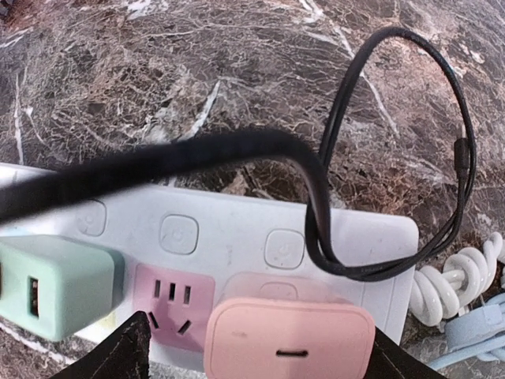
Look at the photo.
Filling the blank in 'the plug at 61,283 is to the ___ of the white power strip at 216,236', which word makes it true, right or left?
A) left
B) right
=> A) left
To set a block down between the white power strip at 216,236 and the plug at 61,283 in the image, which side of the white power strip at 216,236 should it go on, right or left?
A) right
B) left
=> B) left
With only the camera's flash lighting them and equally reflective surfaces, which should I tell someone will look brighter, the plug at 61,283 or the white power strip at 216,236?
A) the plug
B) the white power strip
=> A) the plug
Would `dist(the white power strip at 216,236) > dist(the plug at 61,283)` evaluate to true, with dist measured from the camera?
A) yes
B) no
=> A) yes
